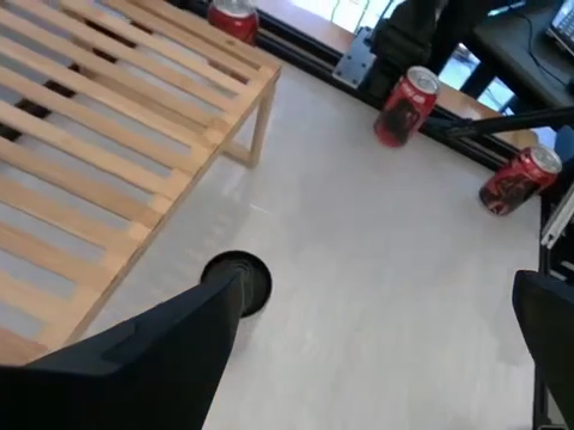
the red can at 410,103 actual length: 13.0 cm
